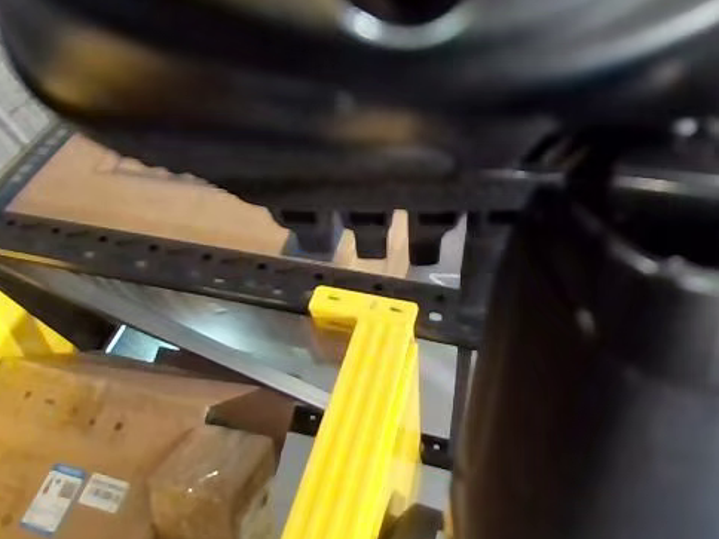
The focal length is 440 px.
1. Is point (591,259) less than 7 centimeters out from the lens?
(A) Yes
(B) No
A
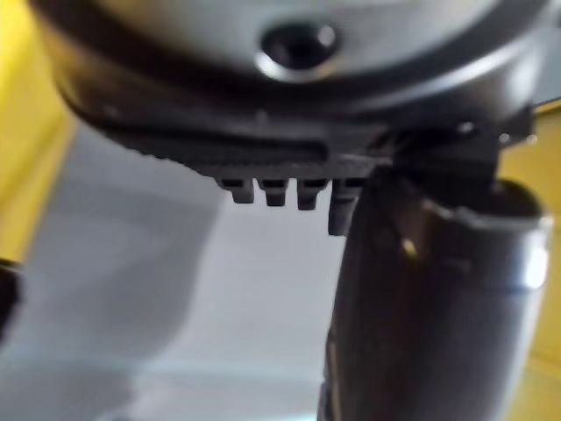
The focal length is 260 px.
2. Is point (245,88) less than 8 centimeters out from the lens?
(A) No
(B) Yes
B
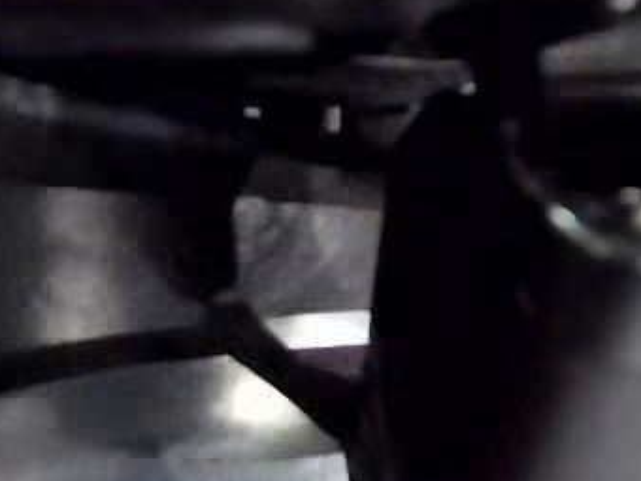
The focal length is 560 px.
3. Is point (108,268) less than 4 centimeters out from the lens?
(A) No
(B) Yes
A
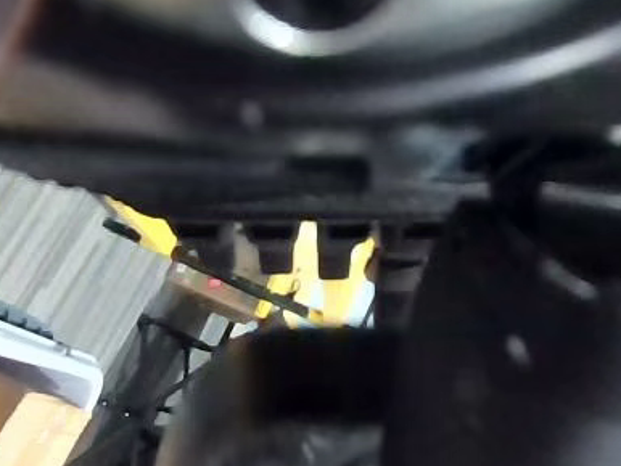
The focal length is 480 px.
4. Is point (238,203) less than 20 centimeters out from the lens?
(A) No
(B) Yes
B
